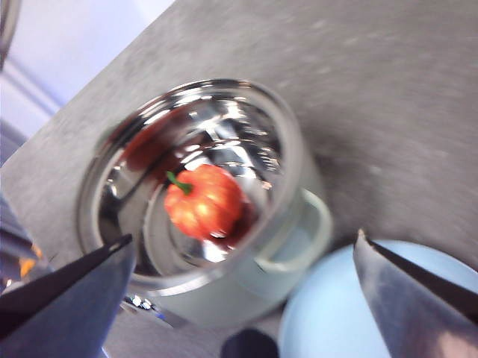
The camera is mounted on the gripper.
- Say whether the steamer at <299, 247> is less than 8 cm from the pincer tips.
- No
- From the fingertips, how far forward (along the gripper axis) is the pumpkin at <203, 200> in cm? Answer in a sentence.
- Only counting the approach direction, the pumpkin at <203, 200> is forward of the fingertip plane by 18.7 cm.
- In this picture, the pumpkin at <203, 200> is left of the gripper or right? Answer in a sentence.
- Aligning the TCP with the pumpkin at <203, 200> requires a shift to the left.
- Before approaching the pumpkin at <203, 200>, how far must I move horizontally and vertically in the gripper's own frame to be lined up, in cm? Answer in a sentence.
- Aligning the claw with the pumpkin at <203, 200> in the gripper's frame takes 4.1 cm to the left and 6.9 cm down.
